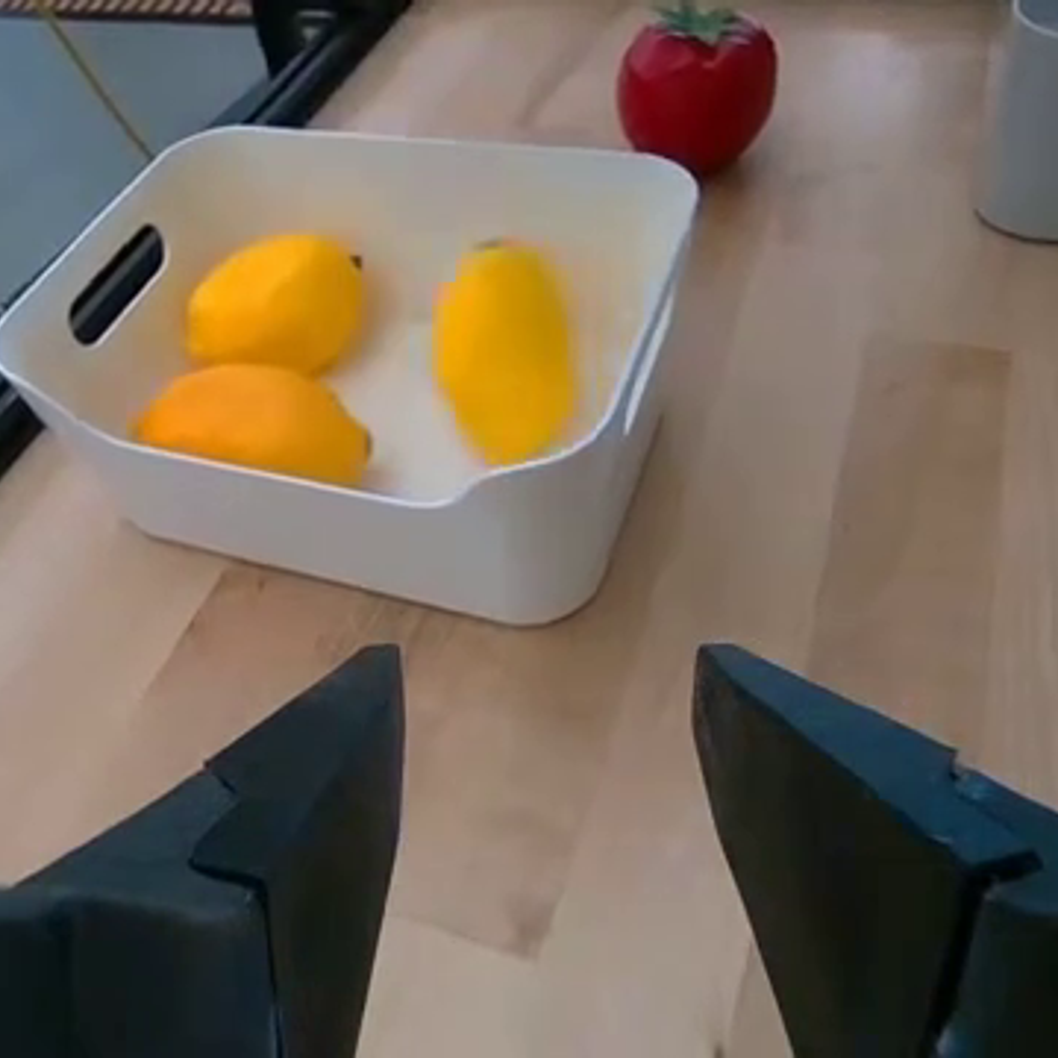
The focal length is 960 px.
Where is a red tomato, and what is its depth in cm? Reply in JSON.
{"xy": [700, 57], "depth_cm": 38.6}
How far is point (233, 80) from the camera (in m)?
2.388
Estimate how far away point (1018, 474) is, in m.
0.302
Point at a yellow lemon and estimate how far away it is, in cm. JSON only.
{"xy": [504, 336], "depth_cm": 31.1}
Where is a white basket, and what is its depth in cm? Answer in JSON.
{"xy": [465, 539], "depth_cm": 25.9}
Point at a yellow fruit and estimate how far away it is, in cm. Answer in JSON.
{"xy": [257, 415], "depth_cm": 29.4}
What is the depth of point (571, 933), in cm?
23.5
